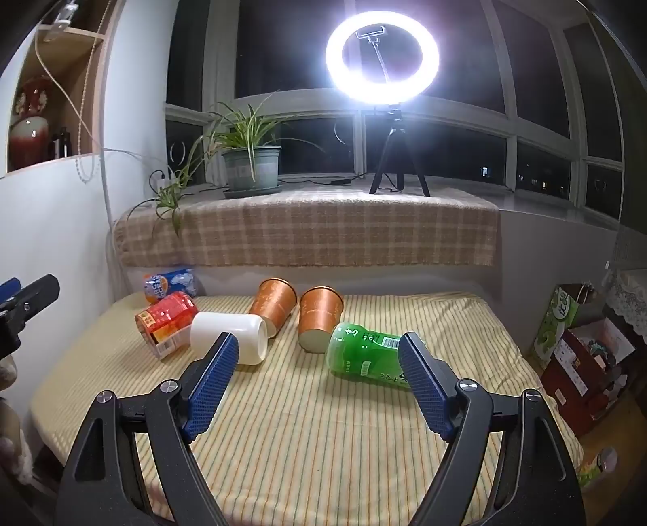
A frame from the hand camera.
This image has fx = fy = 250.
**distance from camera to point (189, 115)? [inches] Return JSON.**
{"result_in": 31.7}

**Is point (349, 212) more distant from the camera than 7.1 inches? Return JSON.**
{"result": true}

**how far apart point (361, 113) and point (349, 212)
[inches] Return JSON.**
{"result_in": 32.6}

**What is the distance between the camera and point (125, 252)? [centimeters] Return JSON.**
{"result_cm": 51.6}

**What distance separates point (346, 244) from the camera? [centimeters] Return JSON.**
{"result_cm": 46.8}

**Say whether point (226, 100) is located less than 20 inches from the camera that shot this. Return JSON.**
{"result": false}

